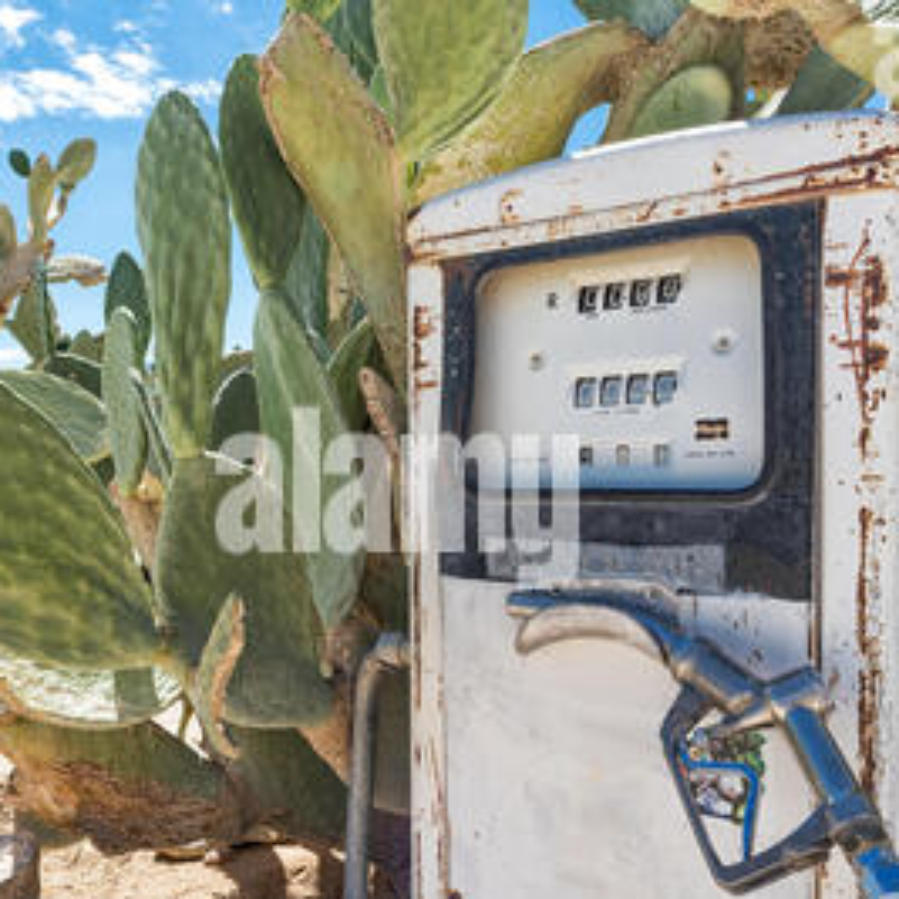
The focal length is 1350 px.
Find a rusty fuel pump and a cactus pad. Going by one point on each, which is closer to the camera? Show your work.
Rusty fuel pump: pixel (695, 574), depth ≈ 133.3 cm
Cactus pad: pixel (341, 170), depth ≈ 163.5 cm
Comparison: 133.3 < 163.5
Closer: rusty fuel pump
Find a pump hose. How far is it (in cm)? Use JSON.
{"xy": [361, 816], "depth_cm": 171.0}
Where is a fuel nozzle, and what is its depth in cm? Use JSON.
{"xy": [739, 715], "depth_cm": 122.7}
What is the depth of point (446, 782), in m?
1.523
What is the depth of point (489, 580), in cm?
145.8
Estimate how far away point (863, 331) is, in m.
1.250
